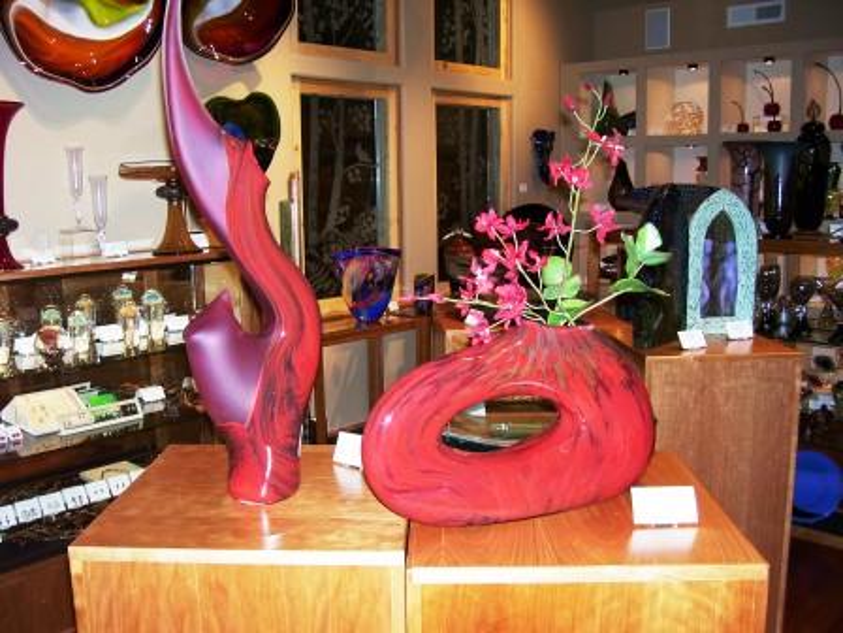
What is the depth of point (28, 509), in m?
2.483
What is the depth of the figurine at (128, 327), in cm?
246.5
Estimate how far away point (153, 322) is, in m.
2.719
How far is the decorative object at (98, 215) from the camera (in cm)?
261.3
